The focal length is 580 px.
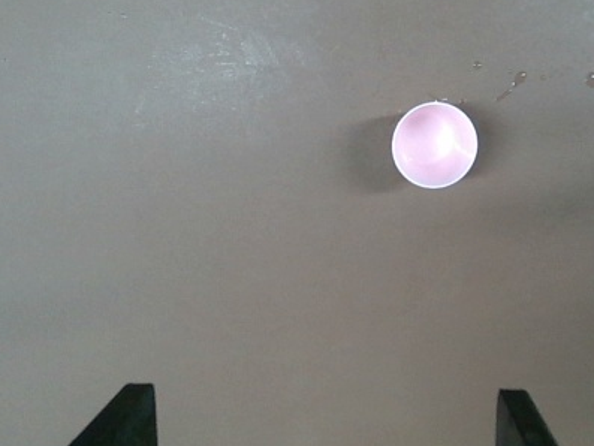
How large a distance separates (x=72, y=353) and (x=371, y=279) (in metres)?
0.351

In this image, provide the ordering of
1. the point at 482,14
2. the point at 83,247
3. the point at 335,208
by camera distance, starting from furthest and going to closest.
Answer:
the point at 83,247, the point at 335,208, the point at 482,14

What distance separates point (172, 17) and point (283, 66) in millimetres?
120

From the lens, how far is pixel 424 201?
60.3 centimetres

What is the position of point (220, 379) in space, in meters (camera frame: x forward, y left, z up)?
(0.678, 0.085, -0.177)

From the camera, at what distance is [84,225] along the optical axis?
0.655 metres

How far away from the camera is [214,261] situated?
0.646 m

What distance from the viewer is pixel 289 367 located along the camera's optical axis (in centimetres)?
66.5

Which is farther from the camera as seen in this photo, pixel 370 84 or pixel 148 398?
pixel 370 84

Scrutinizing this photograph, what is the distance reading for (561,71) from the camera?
0.554 meters

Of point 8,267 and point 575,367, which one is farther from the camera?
point 8,267

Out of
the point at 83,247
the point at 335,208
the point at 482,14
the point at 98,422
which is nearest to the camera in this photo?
the point at 98,422

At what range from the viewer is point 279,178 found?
61.6 cm

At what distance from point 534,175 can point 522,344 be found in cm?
19.0

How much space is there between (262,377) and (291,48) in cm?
36.3

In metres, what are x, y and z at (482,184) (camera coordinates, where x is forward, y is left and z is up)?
(0.591, -0.195, 0.040)

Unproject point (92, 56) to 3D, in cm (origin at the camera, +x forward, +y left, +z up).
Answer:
(61.0, 20.7, 17.0)

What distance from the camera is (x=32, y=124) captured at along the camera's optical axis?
635mm

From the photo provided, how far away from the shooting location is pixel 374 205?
0.610 metres

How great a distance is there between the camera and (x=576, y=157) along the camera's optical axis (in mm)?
572

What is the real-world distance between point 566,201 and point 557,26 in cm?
18.0

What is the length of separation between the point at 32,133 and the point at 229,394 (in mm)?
355

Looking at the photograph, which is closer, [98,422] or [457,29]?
[98,422]
